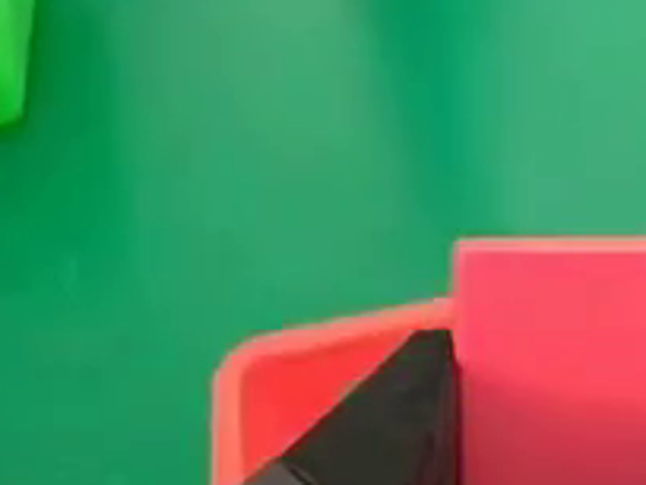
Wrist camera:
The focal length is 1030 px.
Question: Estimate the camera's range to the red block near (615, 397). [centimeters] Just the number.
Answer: 9.4

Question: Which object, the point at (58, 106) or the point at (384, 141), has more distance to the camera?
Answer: point at (58, 106)

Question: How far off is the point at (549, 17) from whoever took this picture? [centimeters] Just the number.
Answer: 34.1

